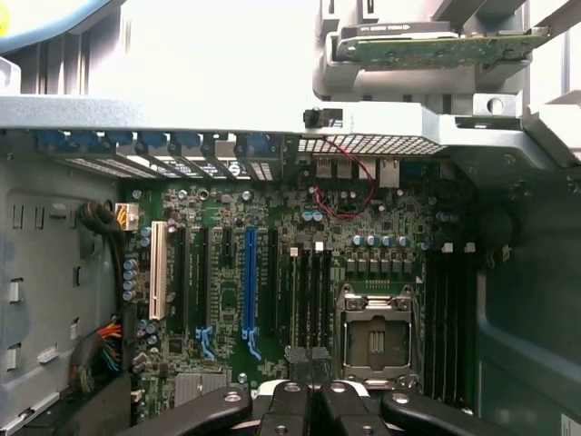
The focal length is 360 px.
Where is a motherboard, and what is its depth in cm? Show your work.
Position in the image: (247, 279)
Opposite edges: (125, 301), (430, 277)
Size in pixels = √((430 - 125)² + (301 - 277)²) = 306 px
True size ≈ 28.0 cm
Distance = focal length × true size / size in pixels = 360 × 28.0 / 306 = 32.9 cm
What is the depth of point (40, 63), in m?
0.353
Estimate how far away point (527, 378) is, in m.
0.259
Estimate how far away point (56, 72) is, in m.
0.352
